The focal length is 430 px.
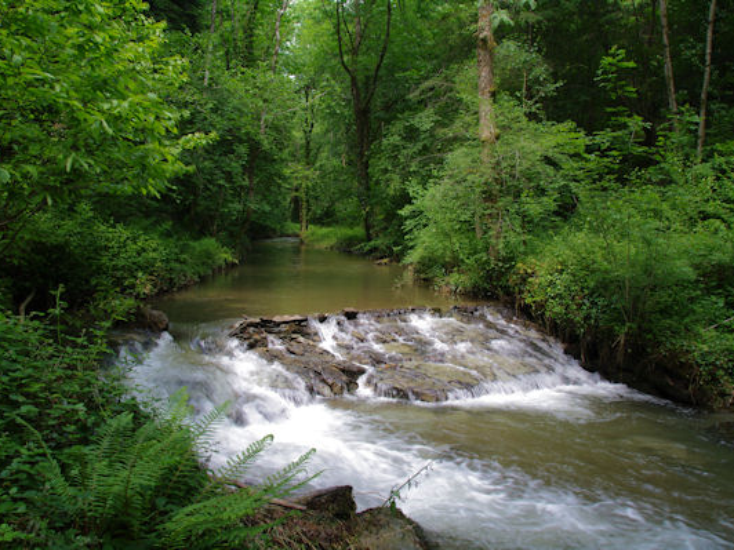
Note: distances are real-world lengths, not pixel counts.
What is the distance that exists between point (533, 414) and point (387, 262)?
14.7 metres

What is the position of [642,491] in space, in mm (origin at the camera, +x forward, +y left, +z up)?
(5109, -3158, -2492)

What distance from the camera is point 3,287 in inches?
182

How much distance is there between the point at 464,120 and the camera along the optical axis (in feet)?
47.6

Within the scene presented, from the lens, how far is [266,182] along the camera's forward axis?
2093 centimetres

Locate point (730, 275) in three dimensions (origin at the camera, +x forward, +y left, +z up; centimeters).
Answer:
(835, -677, 0)

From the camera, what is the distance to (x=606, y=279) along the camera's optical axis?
28.5 ft

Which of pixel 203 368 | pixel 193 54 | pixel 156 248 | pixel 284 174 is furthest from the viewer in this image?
pixel 284 174

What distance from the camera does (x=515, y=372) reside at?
8.78 metres

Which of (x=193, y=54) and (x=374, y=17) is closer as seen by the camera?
(x=193, y=54)

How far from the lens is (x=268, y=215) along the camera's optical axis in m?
23.8

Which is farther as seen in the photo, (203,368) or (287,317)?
(287,317)

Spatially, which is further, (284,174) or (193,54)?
(284,174)

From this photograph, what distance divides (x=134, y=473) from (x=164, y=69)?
21.0ft

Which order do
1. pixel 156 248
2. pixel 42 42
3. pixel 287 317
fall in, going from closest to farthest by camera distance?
pixel 42 42, pixel 287 317, pixel 156 248

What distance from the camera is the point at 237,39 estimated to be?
21795 mm

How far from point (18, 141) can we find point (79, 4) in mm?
1301

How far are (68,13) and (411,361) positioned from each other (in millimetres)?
7438

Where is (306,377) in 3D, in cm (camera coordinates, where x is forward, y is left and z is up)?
(783, 110, -185)

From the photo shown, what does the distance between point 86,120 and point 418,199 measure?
41.9ft

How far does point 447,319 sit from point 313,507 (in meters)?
8.31

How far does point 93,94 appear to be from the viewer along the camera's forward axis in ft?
12.1

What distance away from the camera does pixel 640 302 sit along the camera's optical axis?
27.5 ft
